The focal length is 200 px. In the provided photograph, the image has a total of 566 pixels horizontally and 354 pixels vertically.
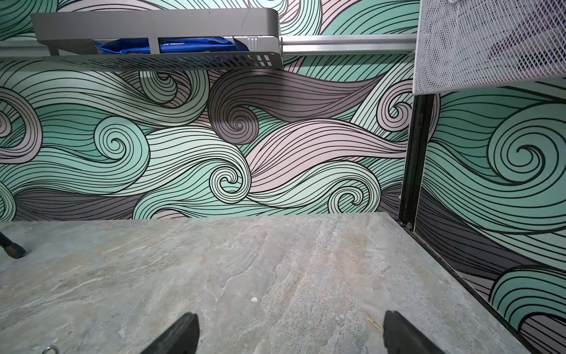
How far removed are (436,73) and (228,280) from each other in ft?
1.505

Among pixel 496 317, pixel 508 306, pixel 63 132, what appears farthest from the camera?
pixel 63 132

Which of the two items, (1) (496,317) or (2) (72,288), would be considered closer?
(1) (496,317)

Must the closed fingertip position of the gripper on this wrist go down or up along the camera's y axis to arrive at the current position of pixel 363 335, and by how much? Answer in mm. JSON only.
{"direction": "down", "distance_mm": 121}

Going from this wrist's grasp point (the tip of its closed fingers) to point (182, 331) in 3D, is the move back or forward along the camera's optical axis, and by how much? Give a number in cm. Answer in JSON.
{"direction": "back", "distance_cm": 2.3}

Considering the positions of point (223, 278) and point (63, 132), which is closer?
point (223, 278)

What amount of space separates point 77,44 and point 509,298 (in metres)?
0.778

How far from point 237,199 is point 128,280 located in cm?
28.5

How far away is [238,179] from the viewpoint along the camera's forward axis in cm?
54.7

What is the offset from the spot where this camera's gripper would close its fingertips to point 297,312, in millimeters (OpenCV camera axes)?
(8, 113, 160)

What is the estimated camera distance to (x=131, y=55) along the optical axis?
345mm

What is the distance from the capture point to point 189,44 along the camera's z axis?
32.9cm

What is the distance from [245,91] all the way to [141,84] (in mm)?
248

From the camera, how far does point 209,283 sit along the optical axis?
29.8 cm

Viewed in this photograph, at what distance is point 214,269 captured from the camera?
0.324 m

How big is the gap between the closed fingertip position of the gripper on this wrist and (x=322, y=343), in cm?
18.1

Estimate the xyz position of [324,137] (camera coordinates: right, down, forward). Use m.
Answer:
(0.095, -0.090, 0.520)

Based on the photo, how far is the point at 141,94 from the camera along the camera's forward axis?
483 mm

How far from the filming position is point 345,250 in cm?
35.8

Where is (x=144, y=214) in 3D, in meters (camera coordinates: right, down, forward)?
(-0.406, 0.105, 0.558)

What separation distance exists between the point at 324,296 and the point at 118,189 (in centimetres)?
59.4

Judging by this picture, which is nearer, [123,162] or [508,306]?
[508,306]

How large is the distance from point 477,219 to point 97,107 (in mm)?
837

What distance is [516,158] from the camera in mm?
278

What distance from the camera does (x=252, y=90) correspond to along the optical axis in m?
0.483

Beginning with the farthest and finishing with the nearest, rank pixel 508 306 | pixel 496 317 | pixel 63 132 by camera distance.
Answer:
1. pixel 63 132
2. pixel 508 306
3. pixel 496 317

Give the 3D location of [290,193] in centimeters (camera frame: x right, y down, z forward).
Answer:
(0.8, 4.9, 55.7)
